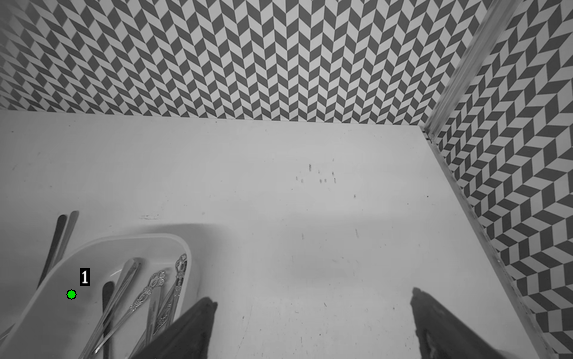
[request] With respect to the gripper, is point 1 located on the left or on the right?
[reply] left
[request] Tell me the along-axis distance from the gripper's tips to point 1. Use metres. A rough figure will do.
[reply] 0.11
